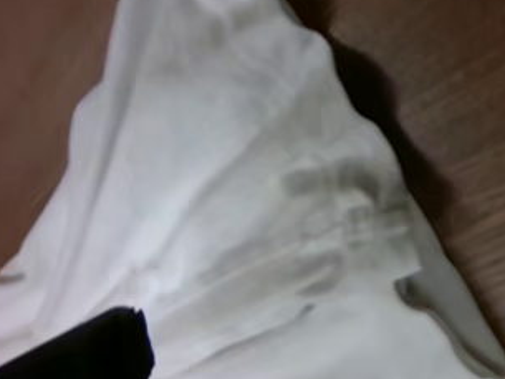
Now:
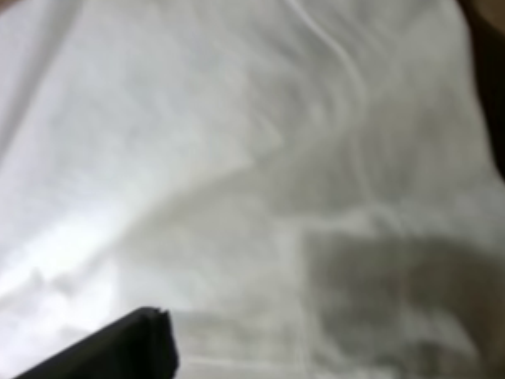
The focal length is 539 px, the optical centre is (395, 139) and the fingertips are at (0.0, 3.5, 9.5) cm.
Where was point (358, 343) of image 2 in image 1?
[322, 224]
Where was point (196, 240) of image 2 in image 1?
[225, 201]
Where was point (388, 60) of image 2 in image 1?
[297, 74]
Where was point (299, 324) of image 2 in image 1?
[290, 223]
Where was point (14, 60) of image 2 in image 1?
[100, 125]
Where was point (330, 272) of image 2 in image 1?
[299, 190]
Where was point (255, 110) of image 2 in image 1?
[240, 118]
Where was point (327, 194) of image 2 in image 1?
[287, 150]
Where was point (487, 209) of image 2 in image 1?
[363, 134]
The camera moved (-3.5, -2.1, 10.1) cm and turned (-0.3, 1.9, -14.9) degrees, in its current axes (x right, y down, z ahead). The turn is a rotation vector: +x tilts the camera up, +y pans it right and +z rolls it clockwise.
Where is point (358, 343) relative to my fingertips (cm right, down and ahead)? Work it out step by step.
Match in image 1: (322, 224)
Lens distortion: small
Corrected for the turn = (322, 224) rotated by (0.3, -1.9, 14.9) degrees = (285, 198)
Parallax in y = 198 - 343 = -145 px
Pixels from centre = 198 - 139 = 59 px
Depth = (focal length · move down - pixels from centre · move ahead) / parallax = (539 · (-2.1) - 59 · 10.1) / (-145) = (-1131.9 - 595.9) / (-145) = -1727.8 / (-145) = 11.9 cm
Right of the camera = (x - centre x) · depth / focal length = (358 - 395) · 11.9 / 539 = -0.8 cm
Down from the camera = (y - centre y) · depth / focal length = (343 - 139) · 11.9 / 539 = 4.5 cm
From the fingertips = (right, down, depth) - fingertips = (-0.8, 4.5, 11.9) - (0.0, 3.5, 9.5) = (-0.8, 1.0, 2.4) cm
Would closing now pinch that exact spot? no
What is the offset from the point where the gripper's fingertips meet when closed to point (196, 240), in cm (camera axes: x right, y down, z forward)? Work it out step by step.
Match in image 1: (225, 201)
Lens distortion: small
Corrected for the turn = (225, 201) rotated by (0.3, -1.9, 14.9) degrees = (195, 150)
Parallax in y = 150 - 240 = -90 px
Pixels from centre = 150 - 139 = 11 px
Depth = (focal length · move down - pixels from centre · move ahead) / parallax = (539 · (-2.1) - 11 · 10.1) / (-90) = (-1131.9 - 111.1) / (-90) = -1243 / (-90) = 13.8 cm
Right of the camera = (x - centre x) · depth / focal length = (196 - 395) · 13.8 / 539 = -5.1 cm
Down from the camera = (y - centre y) · depth / focal length = (240 - 139) · 13.8 / 539 = 2.6 cm
From the fingertips = (right, down, depth) - fingertips = (-5.1, 2.6, 13.8) - (0.0, 3.5, 9.5) = (-5.1, -0.9, 4.3) cm
Would closing now pinch that exact spot? no
